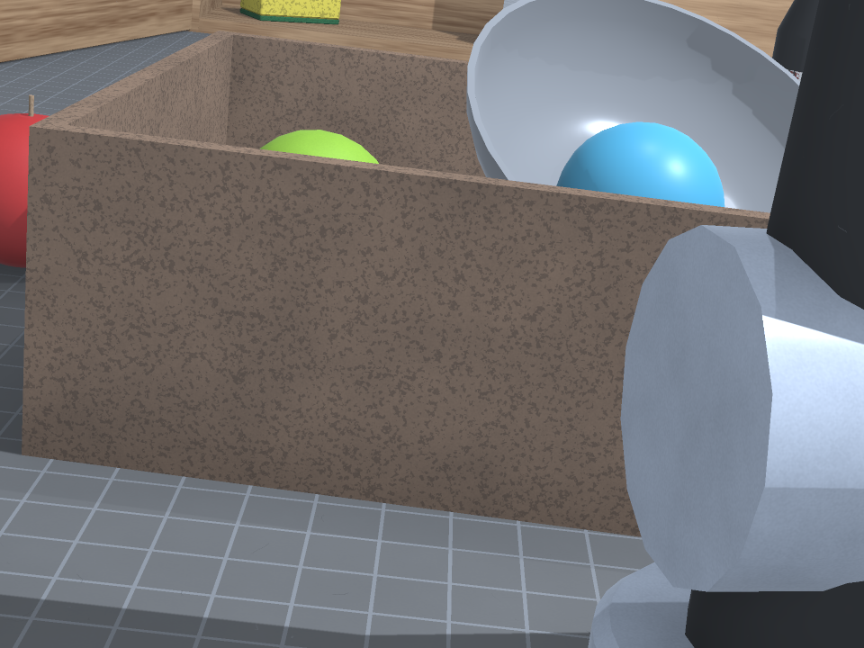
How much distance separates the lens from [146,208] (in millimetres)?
476

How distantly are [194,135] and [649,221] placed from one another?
0.959ft

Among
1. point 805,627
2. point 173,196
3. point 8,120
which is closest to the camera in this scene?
point 805,627

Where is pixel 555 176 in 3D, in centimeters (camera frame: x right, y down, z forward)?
(5.3, -6.3, 60.4)

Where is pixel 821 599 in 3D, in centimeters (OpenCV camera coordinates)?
(9.1, 6.5, 33.0)

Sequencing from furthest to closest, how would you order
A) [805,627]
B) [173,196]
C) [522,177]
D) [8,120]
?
[8,120]
[522,177]
[173,196]
[805,627]

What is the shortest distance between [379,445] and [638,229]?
0.118 m

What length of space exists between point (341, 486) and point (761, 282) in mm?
230

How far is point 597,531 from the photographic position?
1.642 ft

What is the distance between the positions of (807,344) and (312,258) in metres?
0.215

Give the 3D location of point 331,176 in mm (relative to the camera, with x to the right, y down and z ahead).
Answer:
(-33, -49, 468)

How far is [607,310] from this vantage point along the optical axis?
476 millimetres

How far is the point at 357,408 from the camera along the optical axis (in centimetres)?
49.3

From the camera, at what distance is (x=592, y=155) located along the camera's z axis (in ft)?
1.760

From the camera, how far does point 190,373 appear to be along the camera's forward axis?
0.493 meters

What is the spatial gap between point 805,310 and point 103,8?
1242mm

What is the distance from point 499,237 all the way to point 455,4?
53.56 inches

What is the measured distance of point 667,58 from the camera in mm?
638

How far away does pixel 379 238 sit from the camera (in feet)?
1.553

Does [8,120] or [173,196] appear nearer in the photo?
[173,196]

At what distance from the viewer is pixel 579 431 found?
0.490 meters

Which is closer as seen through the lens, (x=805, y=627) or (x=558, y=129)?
(x=805, y=627)
